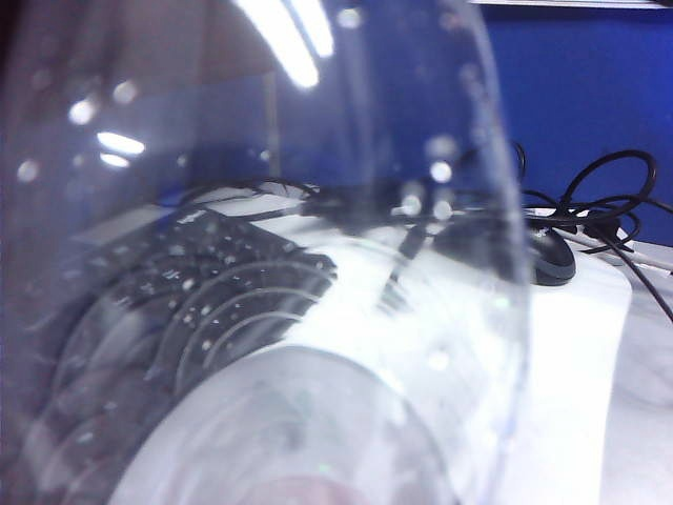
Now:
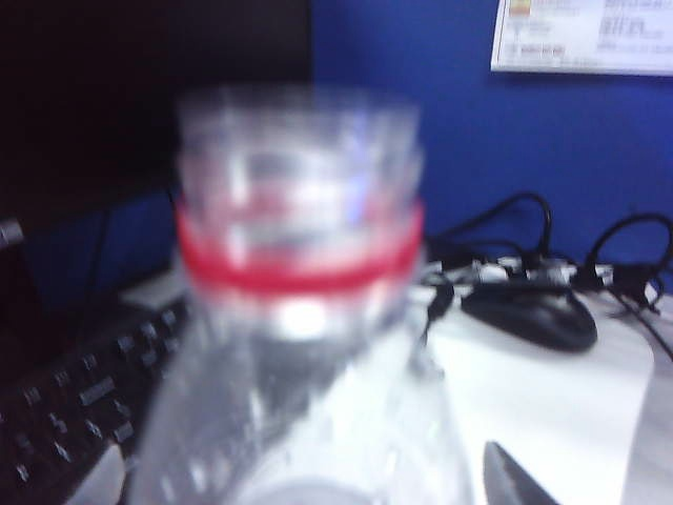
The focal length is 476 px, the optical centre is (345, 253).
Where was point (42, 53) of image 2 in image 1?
out of view
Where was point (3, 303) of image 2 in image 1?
out of view
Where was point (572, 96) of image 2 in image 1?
[551, 27]
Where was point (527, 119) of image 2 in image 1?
[503, 53]
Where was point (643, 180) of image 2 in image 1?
[619, 118]
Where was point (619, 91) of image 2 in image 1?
[600, 21]
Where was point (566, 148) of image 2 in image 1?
[543, 85]
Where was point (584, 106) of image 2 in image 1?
[562, 39]
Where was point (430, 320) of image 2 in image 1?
[402, 258]
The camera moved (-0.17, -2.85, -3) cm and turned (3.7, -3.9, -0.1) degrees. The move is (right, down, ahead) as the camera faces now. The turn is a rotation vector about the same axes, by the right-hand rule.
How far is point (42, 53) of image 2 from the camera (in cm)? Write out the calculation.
Same point in image 1: out of view, so can't triangulate
Depth ≈ 23.9 cm
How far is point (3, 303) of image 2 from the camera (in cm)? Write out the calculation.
Same point in image 1: out of view, so can't triangulate
Depth ≈ 28.8 cm
